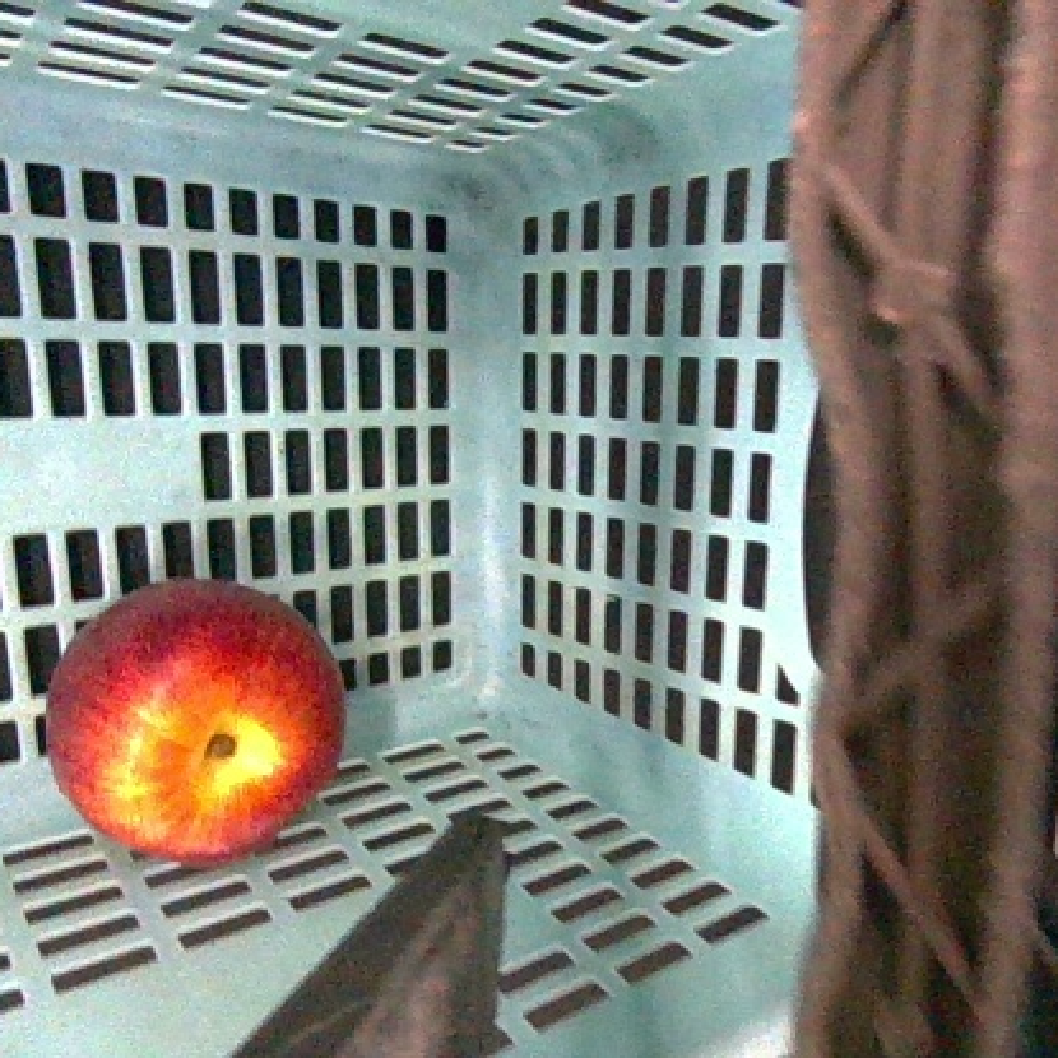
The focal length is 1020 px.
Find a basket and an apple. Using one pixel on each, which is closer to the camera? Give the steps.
Basket: at (381, 312), depth ≈ 33.9 cm
Apple: at (195, 712), depth ≈ 26.9 cm
Depths: 26.9 < 33.9
Closer: apple
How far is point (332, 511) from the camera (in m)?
0.342
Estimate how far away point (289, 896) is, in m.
0.283
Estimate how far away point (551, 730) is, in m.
0.384
